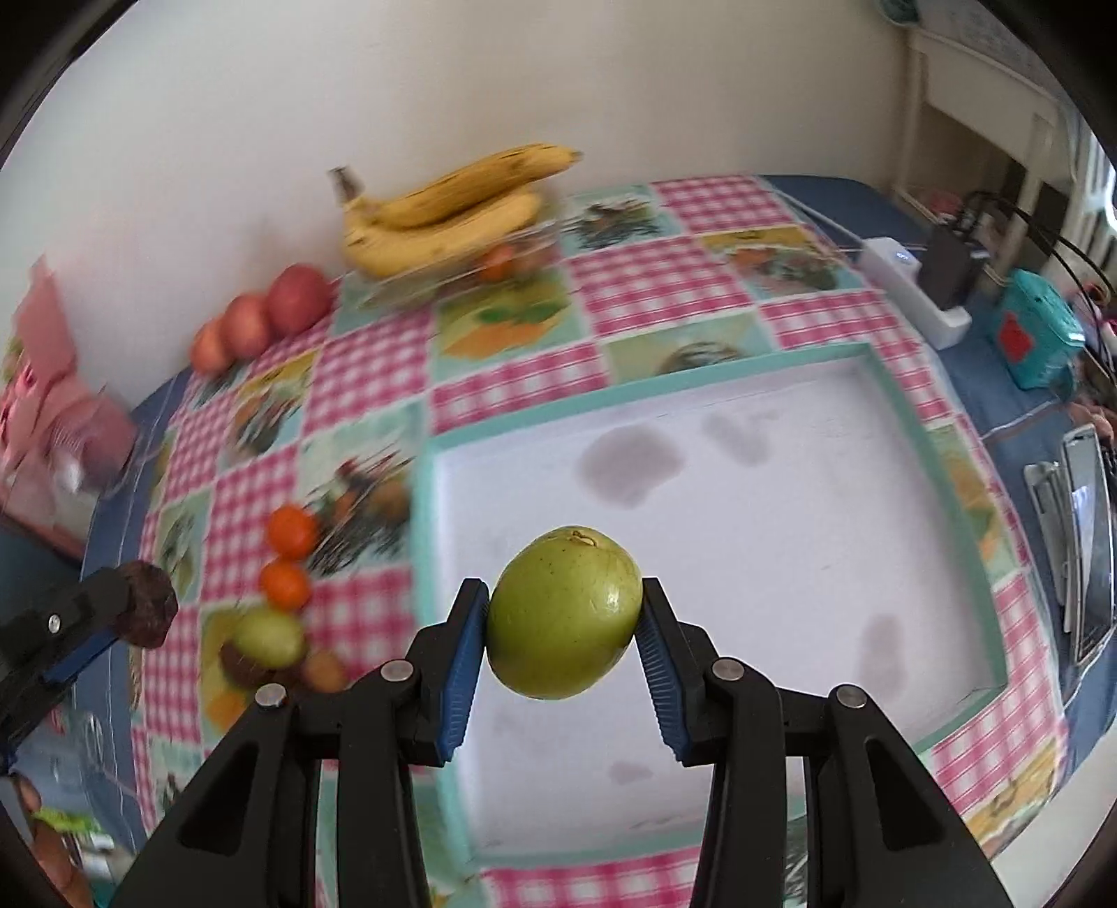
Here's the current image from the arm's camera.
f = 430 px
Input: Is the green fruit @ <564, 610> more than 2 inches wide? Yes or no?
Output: no
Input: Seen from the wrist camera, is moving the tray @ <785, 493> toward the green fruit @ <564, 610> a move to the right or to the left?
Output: left
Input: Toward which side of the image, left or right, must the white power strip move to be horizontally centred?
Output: left
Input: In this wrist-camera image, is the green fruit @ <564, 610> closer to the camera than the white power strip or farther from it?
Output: closer
